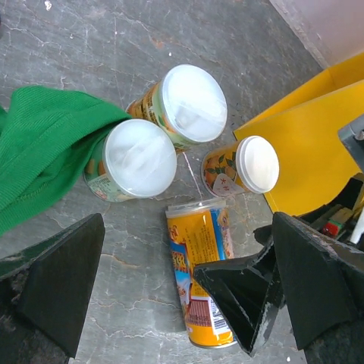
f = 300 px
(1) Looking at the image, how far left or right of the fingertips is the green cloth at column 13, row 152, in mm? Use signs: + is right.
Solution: -132
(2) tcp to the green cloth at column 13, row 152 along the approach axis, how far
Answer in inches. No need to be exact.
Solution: 3
